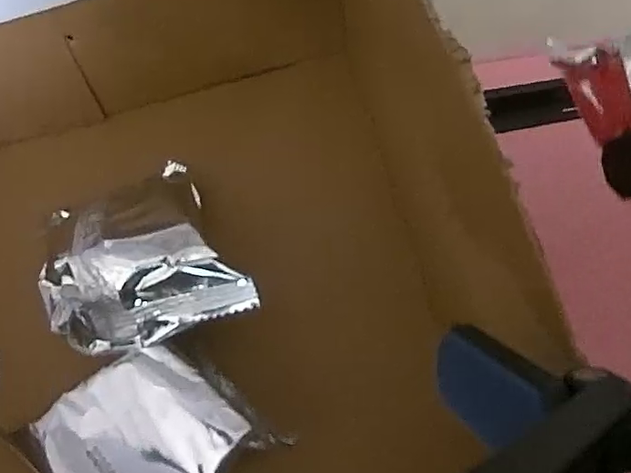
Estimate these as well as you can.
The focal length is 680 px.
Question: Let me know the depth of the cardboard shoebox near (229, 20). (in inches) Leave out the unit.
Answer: 11.0

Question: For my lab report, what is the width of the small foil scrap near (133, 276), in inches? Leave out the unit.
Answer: 2.3

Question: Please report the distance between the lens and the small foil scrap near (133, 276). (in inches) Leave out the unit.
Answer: 8.4

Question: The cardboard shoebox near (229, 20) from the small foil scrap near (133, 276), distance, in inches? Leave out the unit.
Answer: 4.7

